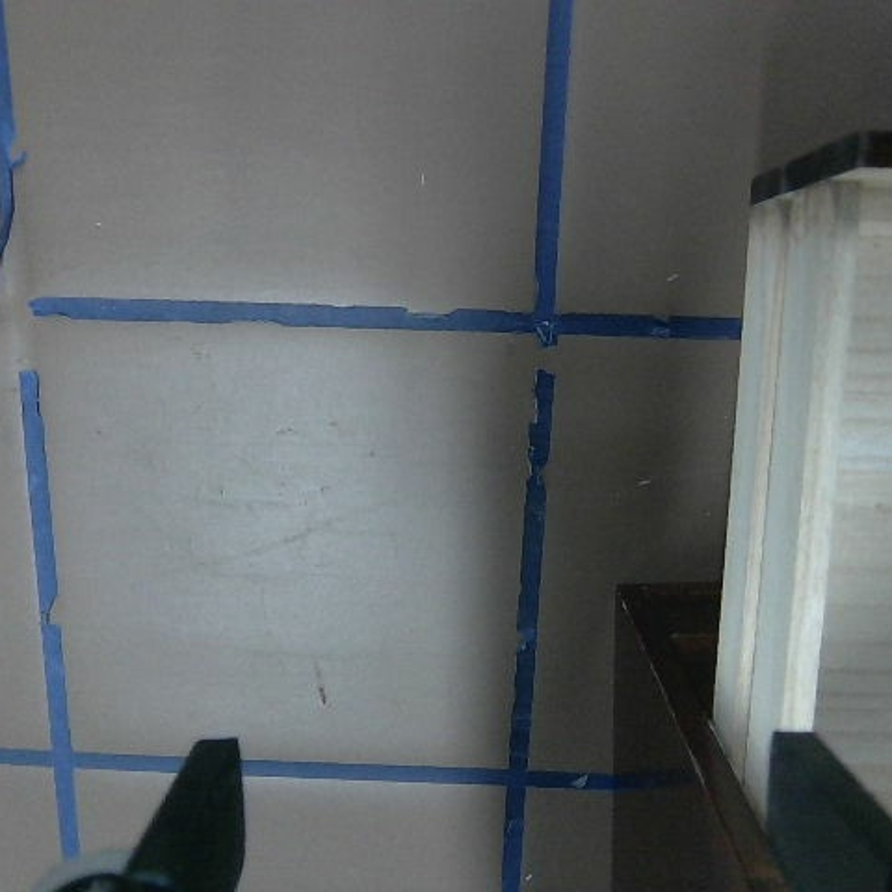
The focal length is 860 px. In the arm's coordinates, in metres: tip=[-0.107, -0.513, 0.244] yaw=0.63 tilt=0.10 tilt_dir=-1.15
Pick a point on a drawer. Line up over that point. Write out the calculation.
Drawer: pixel (800, 467)
Going straight down, the gripper lands at: (473, 456)
Gap right in the picture ≈ 0.088 m
Gap up in the picture ≈ 0.032 m
Picture right, in the arm's axes = (cos(yaw), sin(yaw)) = (cos(0.63), sin(0.63)) = (0.808, 0.589)
Picture up, in the arm's axes = (-sin(yaw), cos(yaw)) = (-0.589, 0.808)
Move = gap right × picture right + gap up × picture up = 0.088 × (0.808, 0.589) + 0.032 × (-0.589, 0.808) = (0.052, 0.078) m
New position = tip + move = (-0.107, -0.513) + (0.052, 0.078) = (-0.055, -0.435) m
Distance to move = √(0.052² + 0.078²) = 0.094 m
Lined up already (within 0.02 m)? 0.094 ≥ 0.02, so no
